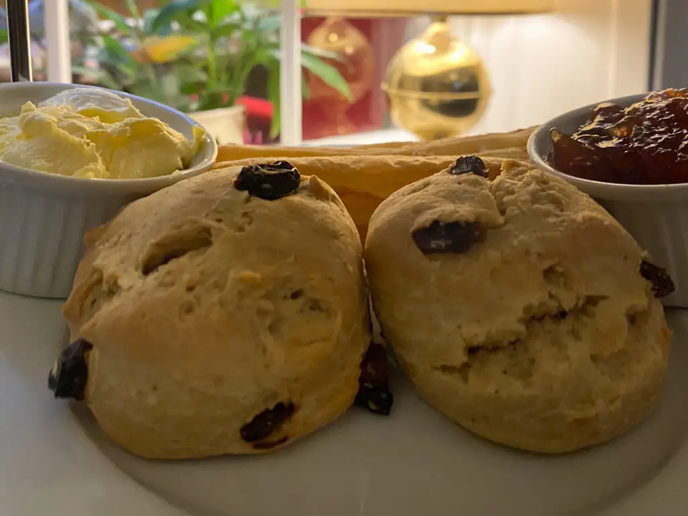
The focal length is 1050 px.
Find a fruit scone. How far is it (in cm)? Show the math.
Pixel: (222, 316)
Opposite edges: (54, 390), (360, 255)
Size in the image = √((360 − 54)² + (390 − 255)²) = 334 px
True size ≈ 7.0 cm
Depth = focal length × true size ÷ size in the image = 1050 × 7.0 ÷ 334 = 22.0 cm
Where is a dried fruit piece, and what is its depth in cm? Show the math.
Pixel: (374, 381)
Opposite edges: (373, 342), (375, 413)
Size in the image = √((375 − 373)² + (413 − 342)²) = 71 px
True size ≈ 1.5 cm
Depth = focal length × true size ÷ size in the image = 1050 × 1.5 ÷ 71 = 22.2 cm
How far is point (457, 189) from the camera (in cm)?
23.4
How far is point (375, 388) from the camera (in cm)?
22.9
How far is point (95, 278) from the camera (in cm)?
23.0
